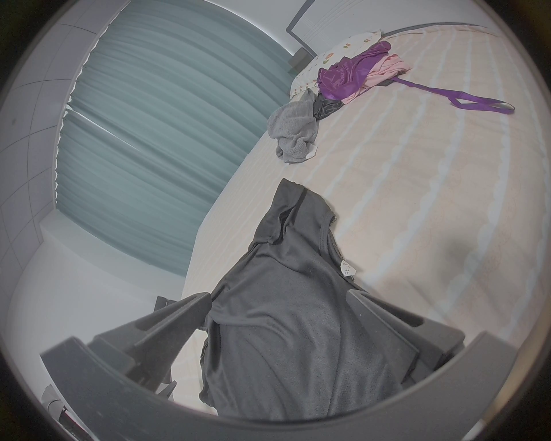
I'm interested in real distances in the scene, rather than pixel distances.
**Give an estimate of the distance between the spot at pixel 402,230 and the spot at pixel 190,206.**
1882 mm.

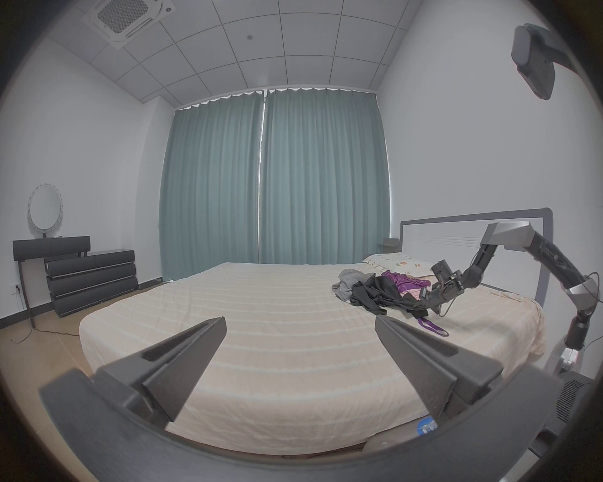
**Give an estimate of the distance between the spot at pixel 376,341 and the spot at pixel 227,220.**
2030 mm.

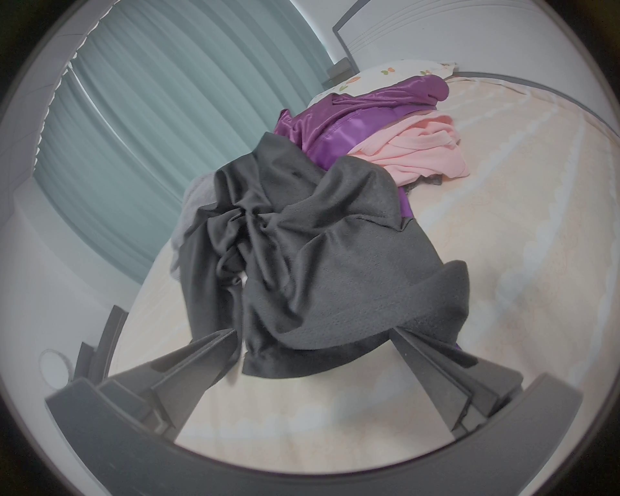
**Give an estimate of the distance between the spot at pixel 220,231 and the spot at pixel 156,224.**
1836 mm.

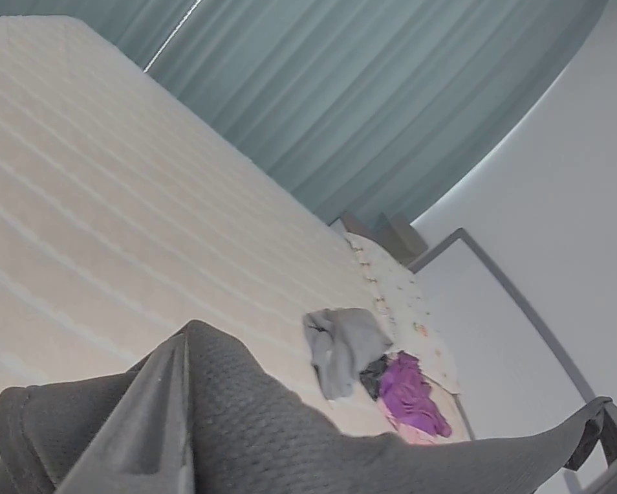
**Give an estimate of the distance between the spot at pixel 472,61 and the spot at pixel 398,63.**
440 mm.

